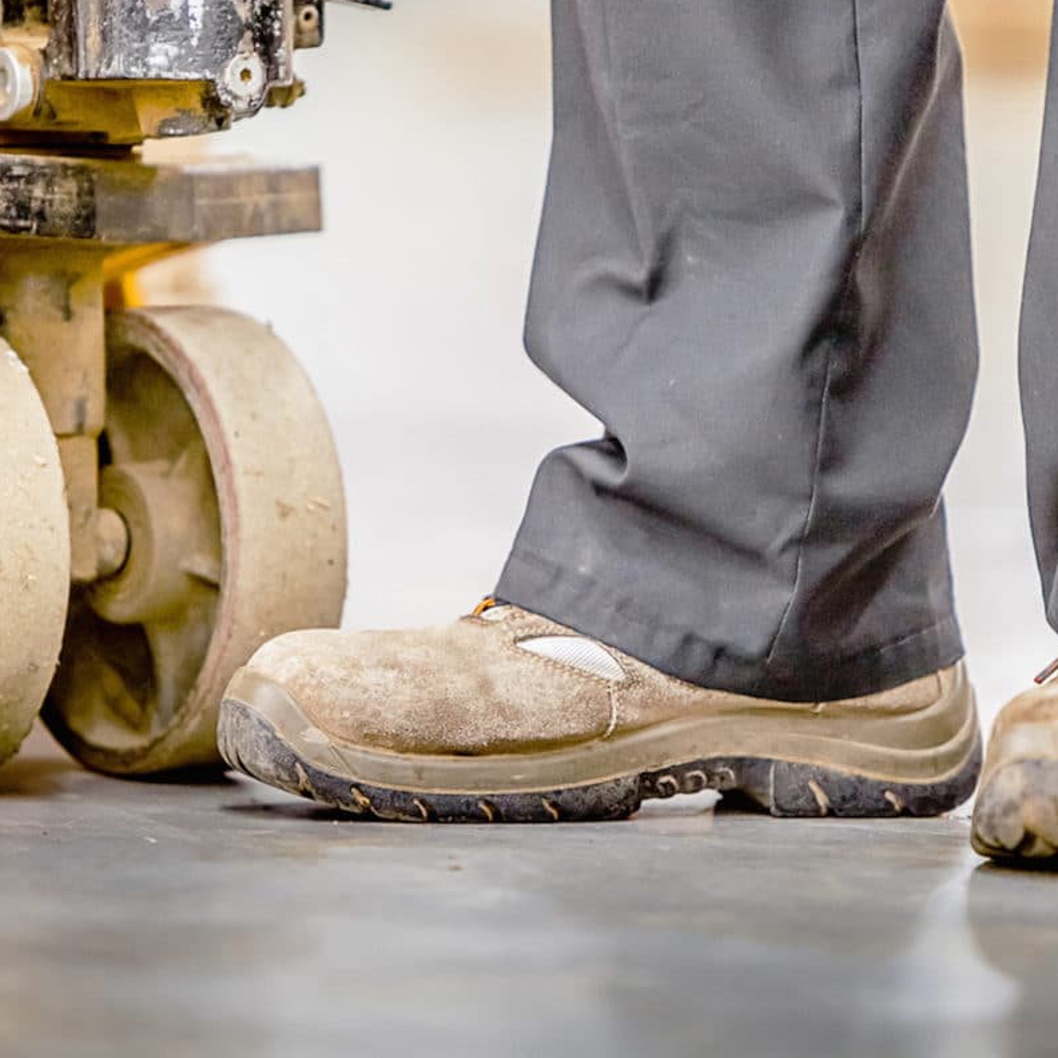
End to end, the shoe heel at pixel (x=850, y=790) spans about 0.09 m.
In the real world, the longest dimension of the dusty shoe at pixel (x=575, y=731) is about 0.30 m.
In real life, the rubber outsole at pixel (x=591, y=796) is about 0.29 m long.
